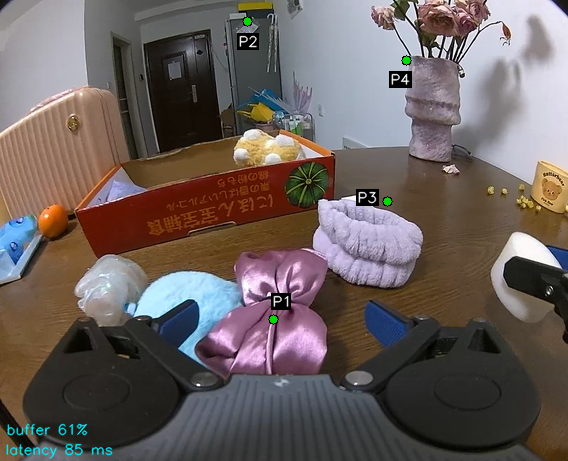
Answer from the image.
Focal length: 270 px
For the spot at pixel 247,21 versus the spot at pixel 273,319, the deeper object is the spot at pixel 247,21.
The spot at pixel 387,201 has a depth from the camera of 0.34 m.
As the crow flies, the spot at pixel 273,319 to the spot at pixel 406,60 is 1.04 m.
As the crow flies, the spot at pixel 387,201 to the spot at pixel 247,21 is 2.89 m.
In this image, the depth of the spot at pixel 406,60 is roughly 0.75 m.
